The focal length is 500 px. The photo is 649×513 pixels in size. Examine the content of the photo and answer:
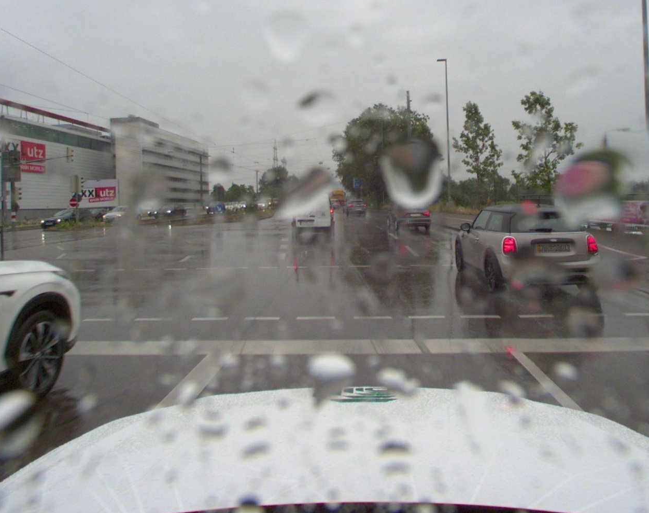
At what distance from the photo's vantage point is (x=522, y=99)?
2556 cm

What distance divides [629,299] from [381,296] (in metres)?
3.54

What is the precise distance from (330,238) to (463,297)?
1247 cm

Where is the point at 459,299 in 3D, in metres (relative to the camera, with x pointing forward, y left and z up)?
(7.63, -2.05, -0.63)

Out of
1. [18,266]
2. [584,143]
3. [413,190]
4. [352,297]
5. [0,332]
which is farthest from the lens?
[413,190]

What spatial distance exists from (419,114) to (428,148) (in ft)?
69.2

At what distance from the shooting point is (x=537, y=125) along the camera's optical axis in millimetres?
25794

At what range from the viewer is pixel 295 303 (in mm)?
7657

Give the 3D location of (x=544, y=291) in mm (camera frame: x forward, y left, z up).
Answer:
(7294, -3221, -500)

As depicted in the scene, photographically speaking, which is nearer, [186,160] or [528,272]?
[528,272]

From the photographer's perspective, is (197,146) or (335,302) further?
(197,146)

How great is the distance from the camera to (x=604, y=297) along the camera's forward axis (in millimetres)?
7368

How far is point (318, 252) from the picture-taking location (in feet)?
65.5

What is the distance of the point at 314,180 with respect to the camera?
1967 cm

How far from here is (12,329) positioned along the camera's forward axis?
3.76m

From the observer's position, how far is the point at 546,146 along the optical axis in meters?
24.9

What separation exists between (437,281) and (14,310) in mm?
6984

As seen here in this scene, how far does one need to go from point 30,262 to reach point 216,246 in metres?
31.5

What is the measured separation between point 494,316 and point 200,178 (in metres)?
30.0

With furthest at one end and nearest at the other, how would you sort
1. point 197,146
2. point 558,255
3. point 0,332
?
point 197,146 → point 558,255 → point 0,332

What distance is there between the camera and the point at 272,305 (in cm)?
769

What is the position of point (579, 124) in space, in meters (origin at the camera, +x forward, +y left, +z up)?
(24.22, -12.94, 6.53)

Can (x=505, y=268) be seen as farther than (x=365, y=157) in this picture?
No
